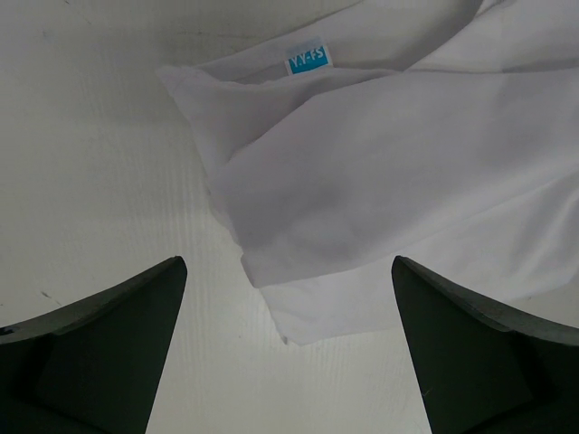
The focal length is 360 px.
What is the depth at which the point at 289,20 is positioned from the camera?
0.615ft

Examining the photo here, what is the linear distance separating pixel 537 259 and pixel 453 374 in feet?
0.55

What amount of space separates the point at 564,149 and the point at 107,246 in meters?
0.28

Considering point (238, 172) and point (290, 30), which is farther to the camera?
point (290, 30)

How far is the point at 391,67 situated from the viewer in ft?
0.66

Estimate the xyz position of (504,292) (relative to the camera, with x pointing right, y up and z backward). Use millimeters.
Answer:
(138, -45, -229)

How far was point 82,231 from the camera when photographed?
23.4 centimetres

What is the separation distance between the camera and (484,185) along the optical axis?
0.17 meters

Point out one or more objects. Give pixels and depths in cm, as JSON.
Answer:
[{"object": "blue neck label", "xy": [308, 59], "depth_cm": 19.4}]

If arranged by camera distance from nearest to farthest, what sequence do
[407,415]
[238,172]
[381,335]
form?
[238,172]
[381,335]
[407,415]

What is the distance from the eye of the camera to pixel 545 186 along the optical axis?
206 millimetres

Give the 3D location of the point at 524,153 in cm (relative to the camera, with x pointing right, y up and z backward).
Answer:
(11.5, 3.4, -17.4)

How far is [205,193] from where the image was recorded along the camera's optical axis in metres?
0.23

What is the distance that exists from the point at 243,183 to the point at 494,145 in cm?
12.6

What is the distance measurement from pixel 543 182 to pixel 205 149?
18.4 centimetres

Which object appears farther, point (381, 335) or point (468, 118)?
point (381, 335)

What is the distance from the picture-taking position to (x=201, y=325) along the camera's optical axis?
28.0 centimetres

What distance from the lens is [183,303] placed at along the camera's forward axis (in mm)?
269
